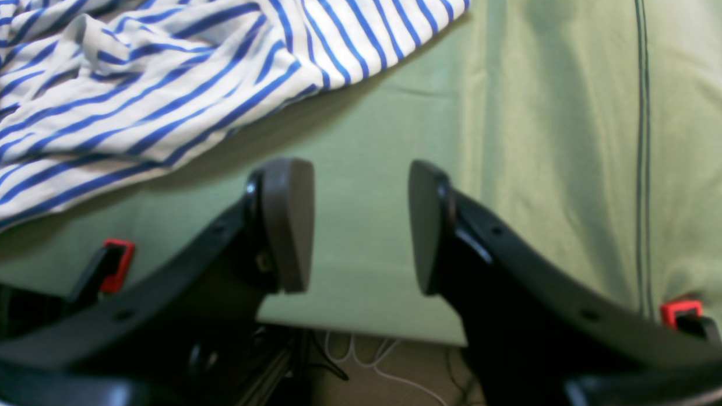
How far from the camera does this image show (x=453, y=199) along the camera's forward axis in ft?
0.285

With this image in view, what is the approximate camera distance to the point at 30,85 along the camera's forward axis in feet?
0.729

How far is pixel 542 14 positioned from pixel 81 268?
1.328 feet

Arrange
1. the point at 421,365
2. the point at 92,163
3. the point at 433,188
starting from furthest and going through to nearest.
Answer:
the point at 421,365, the point at 92,163, the point at 433,188

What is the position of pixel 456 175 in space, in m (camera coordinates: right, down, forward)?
(0.072, -0.021, 0.242)

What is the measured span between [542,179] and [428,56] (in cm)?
13.2

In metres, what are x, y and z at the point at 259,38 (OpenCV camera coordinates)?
(-0.074, -0.121, 0.233)

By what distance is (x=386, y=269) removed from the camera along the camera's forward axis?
0.733 ft

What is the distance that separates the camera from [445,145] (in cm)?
24.6

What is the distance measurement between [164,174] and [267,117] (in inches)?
3.26

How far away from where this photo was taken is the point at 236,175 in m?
0.230

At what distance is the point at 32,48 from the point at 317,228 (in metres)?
0.249

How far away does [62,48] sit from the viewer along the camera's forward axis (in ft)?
0.755

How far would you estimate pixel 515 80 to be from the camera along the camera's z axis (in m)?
0.260

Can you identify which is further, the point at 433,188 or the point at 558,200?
the point at 558,200

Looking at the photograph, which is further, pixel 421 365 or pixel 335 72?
pixel 421 365

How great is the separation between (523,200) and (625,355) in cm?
21.2

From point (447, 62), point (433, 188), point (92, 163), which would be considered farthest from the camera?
point (447, 62)

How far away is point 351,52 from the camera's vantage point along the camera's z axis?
0.807 feet

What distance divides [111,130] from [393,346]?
864mm

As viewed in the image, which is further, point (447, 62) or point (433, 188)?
point (447, 62)

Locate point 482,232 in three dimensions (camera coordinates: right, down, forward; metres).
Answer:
(0.029, 0.007, 0.077)

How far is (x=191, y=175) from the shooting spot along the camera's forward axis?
228mm
